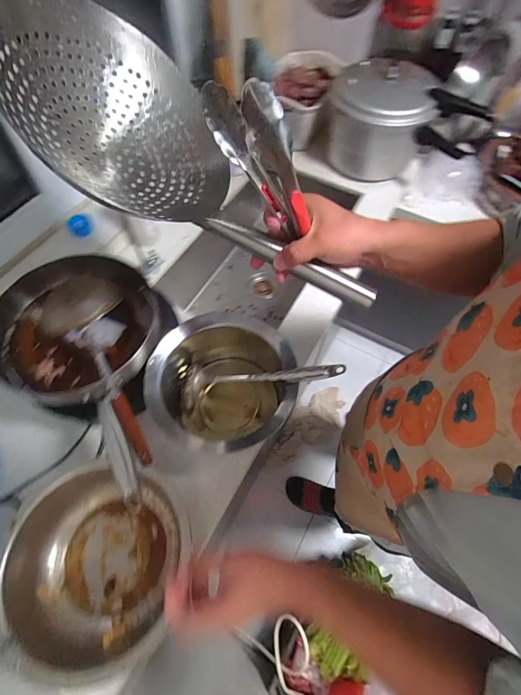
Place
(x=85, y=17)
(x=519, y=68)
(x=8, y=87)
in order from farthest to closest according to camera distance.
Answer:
(x=519, y=68)
(x=85, y=17)
(x=8, y=87)

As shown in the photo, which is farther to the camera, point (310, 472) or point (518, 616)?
point (310, 472)

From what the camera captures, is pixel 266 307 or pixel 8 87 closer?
pixel 8 87

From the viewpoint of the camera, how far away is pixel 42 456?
0.68 metres

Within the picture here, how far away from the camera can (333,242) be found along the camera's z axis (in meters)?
0.37

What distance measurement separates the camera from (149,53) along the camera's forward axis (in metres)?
0.43

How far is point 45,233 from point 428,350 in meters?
0.92

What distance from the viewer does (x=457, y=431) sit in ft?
0.94

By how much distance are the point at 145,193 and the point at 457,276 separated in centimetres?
42.1

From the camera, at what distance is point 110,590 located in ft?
1.87

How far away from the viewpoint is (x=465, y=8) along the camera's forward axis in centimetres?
101.4

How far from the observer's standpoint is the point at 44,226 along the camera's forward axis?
2.768 feet

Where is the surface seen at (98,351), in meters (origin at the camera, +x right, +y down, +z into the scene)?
(-0.288, 0.006, 0.598)

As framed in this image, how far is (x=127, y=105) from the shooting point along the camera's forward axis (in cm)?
45.3

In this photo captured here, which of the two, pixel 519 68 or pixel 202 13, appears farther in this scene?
pixel 519 68

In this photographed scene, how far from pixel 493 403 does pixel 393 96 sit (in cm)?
95.7

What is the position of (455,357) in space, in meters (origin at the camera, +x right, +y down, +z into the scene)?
(0.193, 0.009, 0.335)

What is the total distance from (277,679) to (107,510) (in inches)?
31.82

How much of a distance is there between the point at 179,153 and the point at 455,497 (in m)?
0.53

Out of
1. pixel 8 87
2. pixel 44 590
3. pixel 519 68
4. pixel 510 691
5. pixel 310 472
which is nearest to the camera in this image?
pixel 510 691

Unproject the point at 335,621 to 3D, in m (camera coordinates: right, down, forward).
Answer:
(0.071, 0.261, 0.321)

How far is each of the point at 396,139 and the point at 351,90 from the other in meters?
0.18

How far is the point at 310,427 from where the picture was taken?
156.8 cm
